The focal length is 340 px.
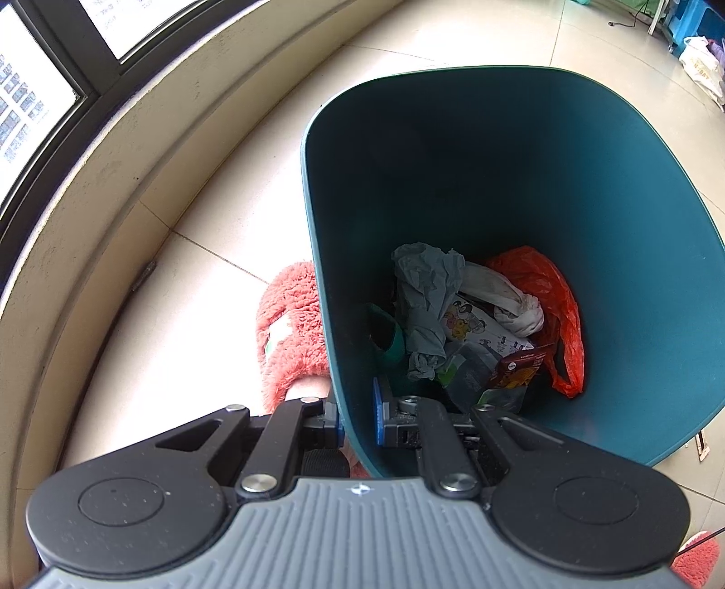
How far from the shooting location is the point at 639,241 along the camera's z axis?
0.207 m

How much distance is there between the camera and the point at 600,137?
194mm

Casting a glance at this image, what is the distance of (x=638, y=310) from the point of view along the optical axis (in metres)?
0.226

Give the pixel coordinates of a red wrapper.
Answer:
(520,363)

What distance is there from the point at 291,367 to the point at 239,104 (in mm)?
483

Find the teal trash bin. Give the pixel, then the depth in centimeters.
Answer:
[499,181], 27.9 centimeters

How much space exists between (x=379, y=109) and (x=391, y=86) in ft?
0.056

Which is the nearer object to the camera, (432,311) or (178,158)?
(432,311)

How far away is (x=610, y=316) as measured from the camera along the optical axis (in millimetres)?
270

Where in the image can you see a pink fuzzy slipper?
(295,325)

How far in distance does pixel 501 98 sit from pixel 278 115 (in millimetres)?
497

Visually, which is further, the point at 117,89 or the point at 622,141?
the point at 117,89

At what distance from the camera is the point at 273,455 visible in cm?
7.1

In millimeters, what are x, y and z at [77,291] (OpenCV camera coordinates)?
(-415, -17, 371)

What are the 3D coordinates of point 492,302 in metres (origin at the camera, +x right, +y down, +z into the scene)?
(0.154, -0.001, 0.374)

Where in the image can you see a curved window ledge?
[89,204]

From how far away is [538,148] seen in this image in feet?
0.767

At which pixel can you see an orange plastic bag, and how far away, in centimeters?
(543, 291), 35.3 centimeters

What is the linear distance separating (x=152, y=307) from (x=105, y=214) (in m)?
0.165

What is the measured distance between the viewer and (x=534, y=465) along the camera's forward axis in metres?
0.064

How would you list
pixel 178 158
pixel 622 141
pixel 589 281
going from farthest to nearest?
pixel 178 158 → pixel 589 281 → pixel 622 141

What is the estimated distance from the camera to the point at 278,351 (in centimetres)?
31.2

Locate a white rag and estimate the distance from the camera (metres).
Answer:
(504, 295), 0.368 metres
